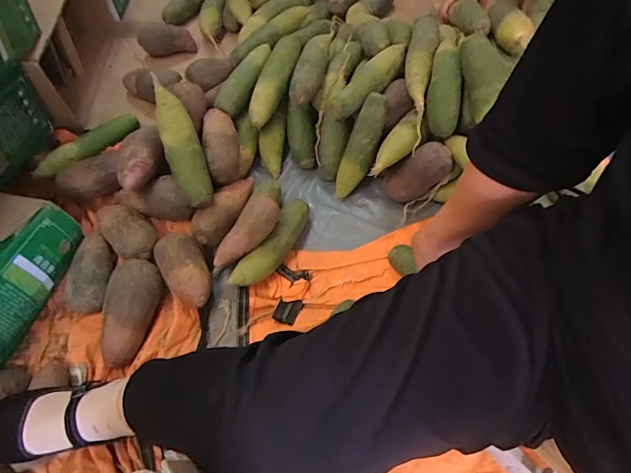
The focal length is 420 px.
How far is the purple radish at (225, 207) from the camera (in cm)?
74.4
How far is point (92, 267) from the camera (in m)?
0.667
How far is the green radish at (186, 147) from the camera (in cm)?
71.5
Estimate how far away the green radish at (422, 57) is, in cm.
77.2
